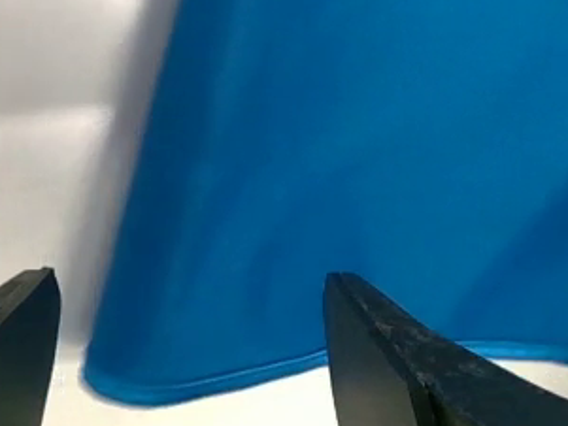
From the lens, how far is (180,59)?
0.587 feet

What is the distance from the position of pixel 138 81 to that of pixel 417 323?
100 mm

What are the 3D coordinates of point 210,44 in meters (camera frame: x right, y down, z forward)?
(-0.018, -0.041, 0.180)

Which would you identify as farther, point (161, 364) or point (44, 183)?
point (161, 364)

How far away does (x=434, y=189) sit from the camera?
24.2 centimetres

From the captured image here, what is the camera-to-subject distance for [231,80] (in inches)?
7.39

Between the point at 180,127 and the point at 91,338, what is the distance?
0.227 ft

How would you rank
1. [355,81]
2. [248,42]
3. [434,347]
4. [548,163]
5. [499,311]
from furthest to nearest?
[499,311], [548,163], [355,81], [248,42], [434,347]

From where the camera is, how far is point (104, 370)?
0.704ft

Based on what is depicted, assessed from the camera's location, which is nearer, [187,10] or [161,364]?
[187,10]

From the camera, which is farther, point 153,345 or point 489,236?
point 489,236

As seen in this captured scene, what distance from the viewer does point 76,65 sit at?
0.557 feet

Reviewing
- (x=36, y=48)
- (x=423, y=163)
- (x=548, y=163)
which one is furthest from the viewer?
(x=548, y=163)

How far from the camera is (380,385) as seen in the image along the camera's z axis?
0.336 feet

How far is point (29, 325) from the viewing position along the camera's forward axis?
0.403ft

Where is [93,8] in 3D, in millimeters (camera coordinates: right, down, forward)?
(-44, -47, 165)

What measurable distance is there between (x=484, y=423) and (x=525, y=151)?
19.1cm

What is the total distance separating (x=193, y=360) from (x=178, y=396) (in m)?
0.015

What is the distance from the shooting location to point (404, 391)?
0.089 metres

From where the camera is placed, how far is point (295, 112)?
0.202m

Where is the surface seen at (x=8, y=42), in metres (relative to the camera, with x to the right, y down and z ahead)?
(-0.062, -0.038, 0.160)

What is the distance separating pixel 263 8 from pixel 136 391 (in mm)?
121
